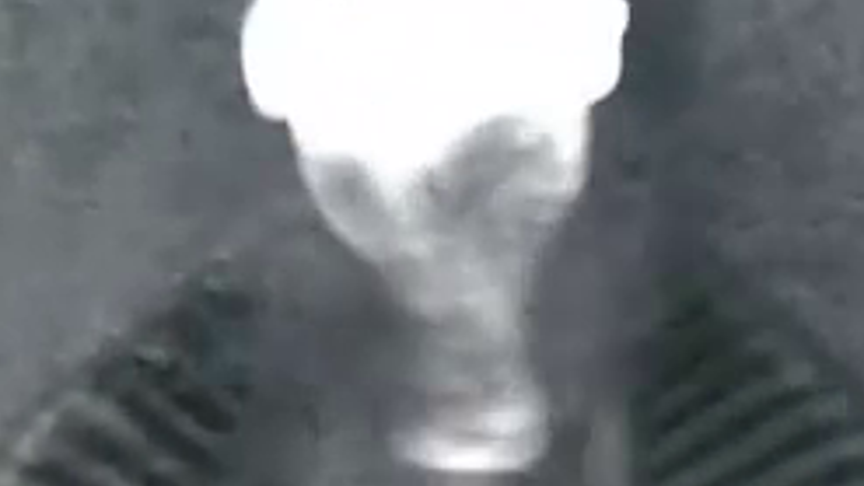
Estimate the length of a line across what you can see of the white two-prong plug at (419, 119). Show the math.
Actual span ≈ 2.3 cm
Edges: (251, 86), (587, 153)
Span in the image = √((587 - 251)² + (153 - 86)²) = 343 px
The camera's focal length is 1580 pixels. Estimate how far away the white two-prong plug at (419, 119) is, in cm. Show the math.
Depth = focal length × actual span / span in the image = 1580 × 2.3 / 343 = 10.6 cm
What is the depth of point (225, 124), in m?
0.116
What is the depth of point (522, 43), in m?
0.103
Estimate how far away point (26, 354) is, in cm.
12.7
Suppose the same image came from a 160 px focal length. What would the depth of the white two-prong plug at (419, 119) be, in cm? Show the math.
Depth = focal length × actual span / span in the image = 160 × 2.3 / 343 = 1.1 cm
